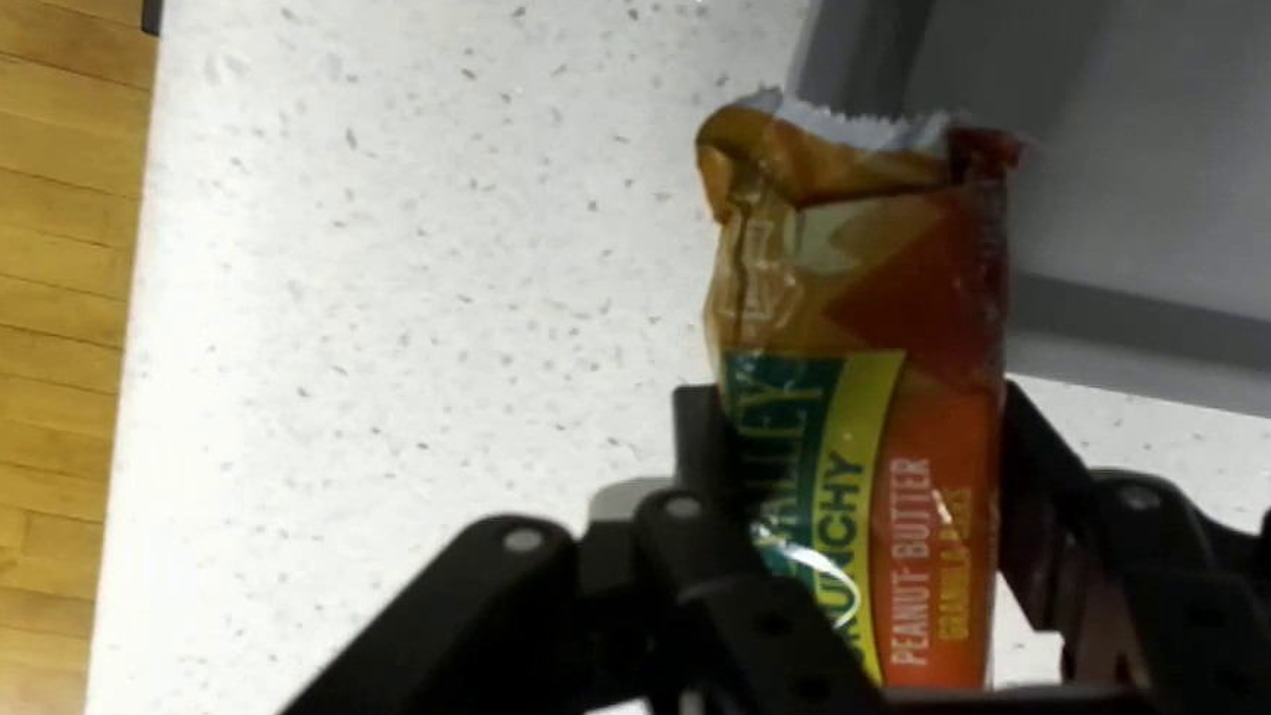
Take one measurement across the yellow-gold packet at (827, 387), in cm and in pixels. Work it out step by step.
True size ≈ 3.8 cm
Endpoints: (716, 382), (999, 397)
Size in pixels = √((999 − 716)² + (397 − 382)²) = 283 px
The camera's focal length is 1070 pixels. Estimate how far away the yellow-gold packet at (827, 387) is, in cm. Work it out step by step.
Distance = focal length × true size / size in pixels = 1070 × 3.8 / 283 = 14.4 cm
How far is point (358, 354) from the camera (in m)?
0.252
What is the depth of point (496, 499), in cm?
27.3
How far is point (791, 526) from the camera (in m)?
0.148
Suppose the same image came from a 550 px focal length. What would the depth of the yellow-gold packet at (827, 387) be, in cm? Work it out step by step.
Distance = focal length × true size / size in pixels = 550 × 3.8 / 283 = 7.4 cm
